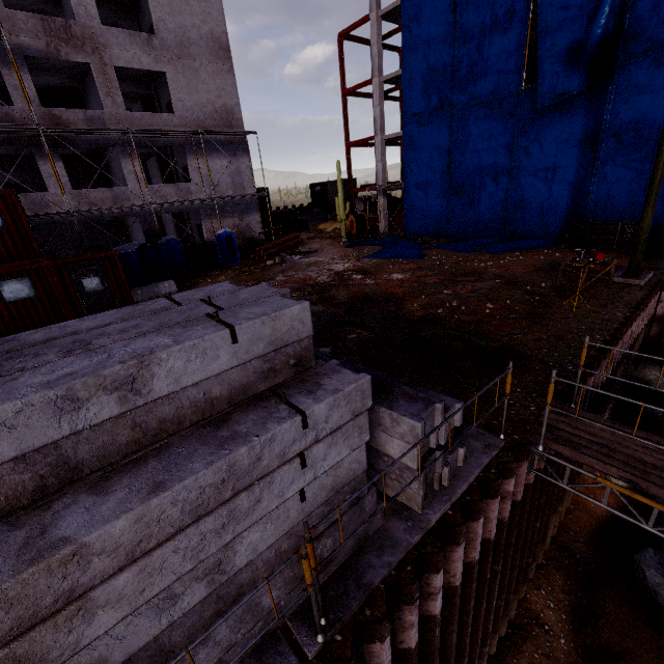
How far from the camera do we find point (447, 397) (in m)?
4.80

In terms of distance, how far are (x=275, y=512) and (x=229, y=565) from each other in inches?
20.8

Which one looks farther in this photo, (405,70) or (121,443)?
(405,70)

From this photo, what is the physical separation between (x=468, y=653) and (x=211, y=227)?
2544 centimetres

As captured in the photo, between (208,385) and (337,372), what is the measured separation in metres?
1.30

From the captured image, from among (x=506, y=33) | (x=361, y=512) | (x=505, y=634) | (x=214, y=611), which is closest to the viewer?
(x=214, y=611)

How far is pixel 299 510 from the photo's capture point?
125 inches

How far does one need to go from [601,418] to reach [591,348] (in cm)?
309

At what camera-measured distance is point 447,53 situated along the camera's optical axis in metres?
20.0

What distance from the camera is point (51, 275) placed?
13.8 metres

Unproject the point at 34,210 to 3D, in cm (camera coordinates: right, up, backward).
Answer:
(-1626, 667, -1816)

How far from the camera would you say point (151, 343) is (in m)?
2.78

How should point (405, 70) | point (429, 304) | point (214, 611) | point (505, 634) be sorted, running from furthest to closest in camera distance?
point (405, 70)
point (429, 304)
point (505, 634)
point (214, 611)

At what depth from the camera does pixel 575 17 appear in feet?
50.2

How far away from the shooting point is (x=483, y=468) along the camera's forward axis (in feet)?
16.5

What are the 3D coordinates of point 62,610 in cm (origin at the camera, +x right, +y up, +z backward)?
(-162, -168, -200)

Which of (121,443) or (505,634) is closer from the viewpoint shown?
(121,443)

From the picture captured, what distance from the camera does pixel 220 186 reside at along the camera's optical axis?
2409cm

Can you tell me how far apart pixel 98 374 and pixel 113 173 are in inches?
1143

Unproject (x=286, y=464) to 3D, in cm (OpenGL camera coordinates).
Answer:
(-40, -116, -291)

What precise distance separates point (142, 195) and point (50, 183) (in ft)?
14.7

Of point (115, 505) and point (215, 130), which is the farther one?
point (215, 130)

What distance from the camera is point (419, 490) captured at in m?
4.21
